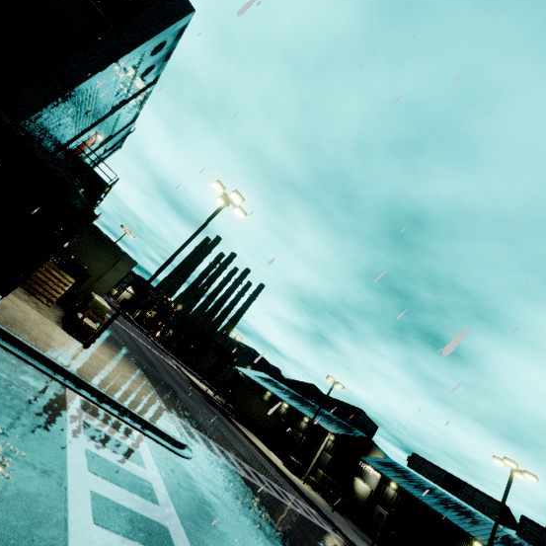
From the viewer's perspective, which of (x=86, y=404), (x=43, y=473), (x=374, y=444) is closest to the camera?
(x=43, y=473)

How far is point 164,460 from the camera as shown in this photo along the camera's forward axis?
968 cm

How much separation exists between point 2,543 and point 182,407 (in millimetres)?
18077

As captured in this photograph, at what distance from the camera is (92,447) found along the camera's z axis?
7093mm

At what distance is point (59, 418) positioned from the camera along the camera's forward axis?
7188 millimetres

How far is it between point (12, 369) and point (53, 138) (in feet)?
47.9

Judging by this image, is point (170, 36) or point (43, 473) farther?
point (170, 36)

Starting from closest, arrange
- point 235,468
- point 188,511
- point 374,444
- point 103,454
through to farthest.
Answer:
point 103,454 → point 188,511 → point 235,468 → point 374,444

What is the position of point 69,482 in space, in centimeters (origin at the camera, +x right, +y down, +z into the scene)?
(-344, 352, 545)

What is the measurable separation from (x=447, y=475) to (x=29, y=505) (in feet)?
156

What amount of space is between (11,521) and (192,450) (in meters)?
9.93

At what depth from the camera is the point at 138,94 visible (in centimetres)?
2123

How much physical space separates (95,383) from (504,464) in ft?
86.4

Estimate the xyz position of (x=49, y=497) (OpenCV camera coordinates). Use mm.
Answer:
(-3324, 3322, 4800)

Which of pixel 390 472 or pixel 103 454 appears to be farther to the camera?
pixel 390 472

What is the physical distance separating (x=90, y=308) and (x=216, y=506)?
10.4 metres

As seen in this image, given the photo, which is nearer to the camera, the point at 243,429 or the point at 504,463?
the point at 504,463

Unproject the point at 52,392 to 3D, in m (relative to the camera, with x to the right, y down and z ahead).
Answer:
(-5.62, 3.03, 8.12)

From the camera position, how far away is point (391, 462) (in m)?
40.0

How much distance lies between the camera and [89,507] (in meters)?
5.25

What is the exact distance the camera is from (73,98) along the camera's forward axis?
14.1m

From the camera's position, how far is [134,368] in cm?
1845

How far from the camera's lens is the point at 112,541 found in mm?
4954
